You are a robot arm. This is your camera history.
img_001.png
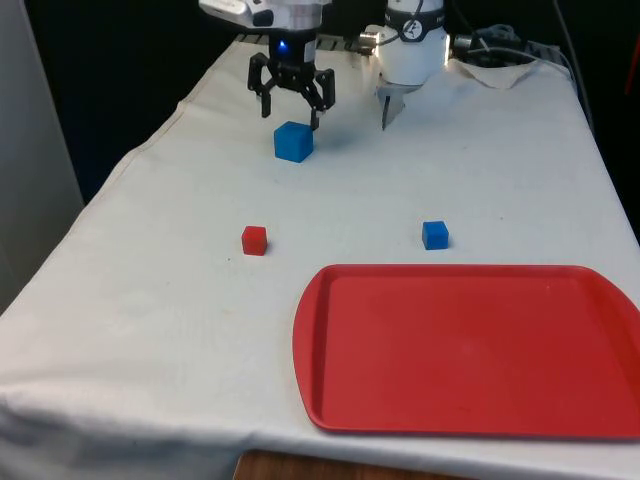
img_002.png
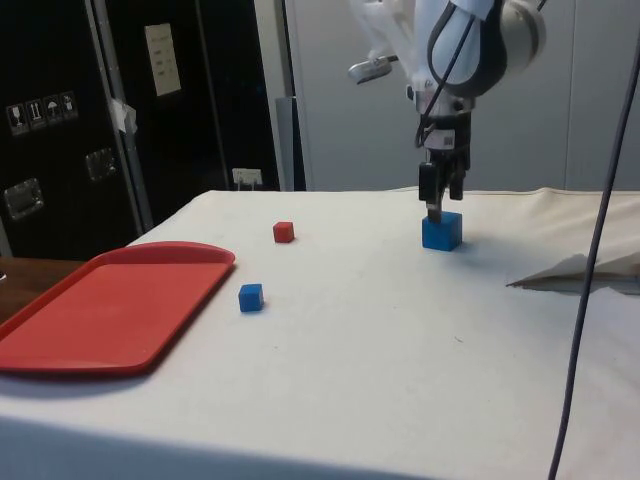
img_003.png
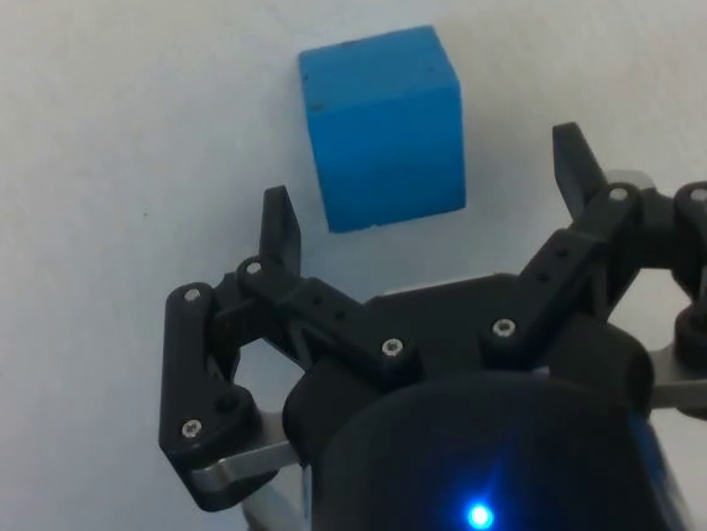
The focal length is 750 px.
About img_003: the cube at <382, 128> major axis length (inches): 2.5
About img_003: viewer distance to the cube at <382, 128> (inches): 9.0
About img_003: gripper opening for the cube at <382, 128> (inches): 1.8
